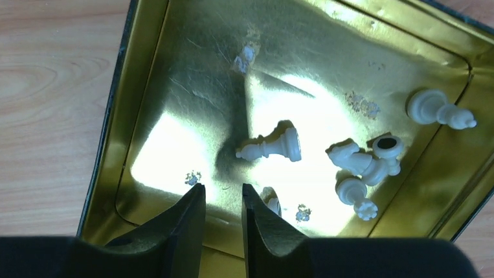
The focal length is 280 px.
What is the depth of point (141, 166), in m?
0.175
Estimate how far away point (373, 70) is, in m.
0.153
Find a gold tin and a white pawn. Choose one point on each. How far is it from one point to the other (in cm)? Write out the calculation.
Gold tin: pixel (346, 50), depth ~ 14.9 cm
White pawn: pixel (430, 109), depth ~ 14.8 cm
Offset in the image plane ~ 5.5 cm
Depth offset = 14.9 - 14.8 = 0.1 cm
Straight-line distance = sqrt(offset in the image plane**2 + depth offset**2) = sqrt(5.5**2 + 0.1**2) = 5.5 cm
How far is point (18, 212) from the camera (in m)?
0.191
